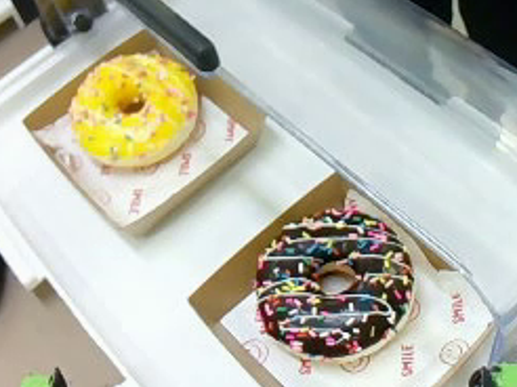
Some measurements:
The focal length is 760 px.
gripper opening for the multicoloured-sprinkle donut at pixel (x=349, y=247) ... 0.088 m
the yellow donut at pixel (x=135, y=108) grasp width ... 0.089 m
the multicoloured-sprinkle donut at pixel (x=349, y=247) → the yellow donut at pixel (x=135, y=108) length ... 0.200 m
